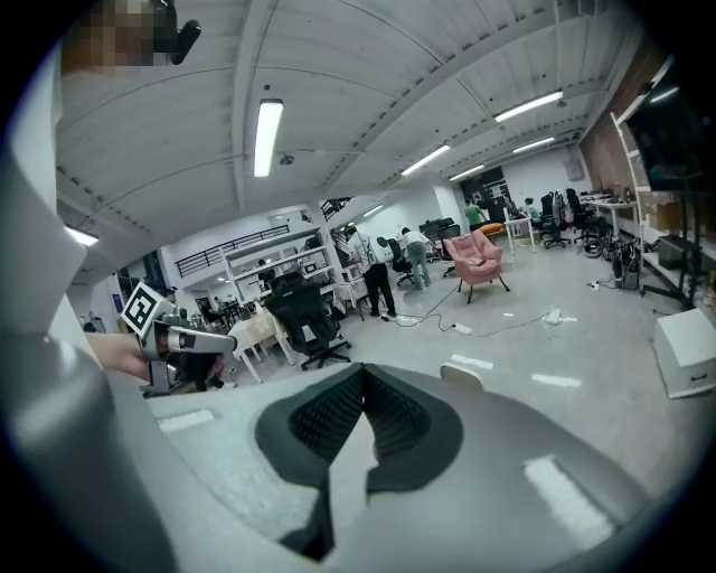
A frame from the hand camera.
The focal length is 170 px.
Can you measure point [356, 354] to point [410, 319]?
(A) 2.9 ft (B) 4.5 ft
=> (A)
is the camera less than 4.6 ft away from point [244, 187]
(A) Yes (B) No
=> (B)
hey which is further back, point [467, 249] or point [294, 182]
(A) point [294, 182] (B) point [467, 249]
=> (A)
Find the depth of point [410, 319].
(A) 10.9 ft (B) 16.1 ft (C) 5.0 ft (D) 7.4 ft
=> (D)
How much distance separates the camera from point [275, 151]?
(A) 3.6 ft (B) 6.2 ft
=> (B)
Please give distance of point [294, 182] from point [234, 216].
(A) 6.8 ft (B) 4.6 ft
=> (B)
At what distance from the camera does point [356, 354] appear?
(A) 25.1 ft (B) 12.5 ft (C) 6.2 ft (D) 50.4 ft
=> (C)
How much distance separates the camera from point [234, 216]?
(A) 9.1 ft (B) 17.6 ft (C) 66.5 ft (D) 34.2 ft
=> (A)
